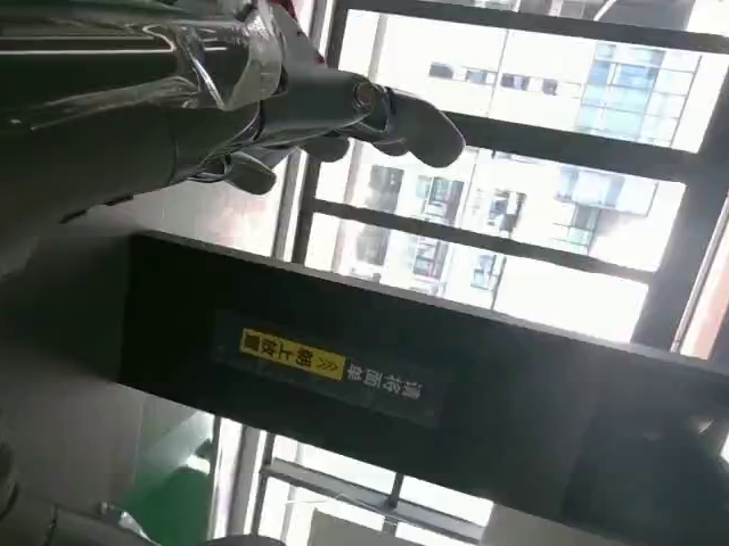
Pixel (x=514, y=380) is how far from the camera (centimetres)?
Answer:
Roughly 37.5 centimetres.
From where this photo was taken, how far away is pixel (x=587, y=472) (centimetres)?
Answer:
Pixel (x=587, y=472) sits about 36.3 centimetres away.
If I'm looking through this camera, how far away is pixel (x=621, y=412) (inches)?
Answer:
Approximately 13.9 inches.
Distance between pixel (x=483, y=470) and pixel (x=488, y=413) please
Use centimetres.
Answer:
Somewhere around 4.7 centimetres.
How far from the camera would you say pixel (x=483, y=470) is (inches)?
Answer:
About 15.3 inches.
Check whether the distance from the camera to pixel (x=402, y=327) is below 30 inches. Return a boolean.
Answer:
true
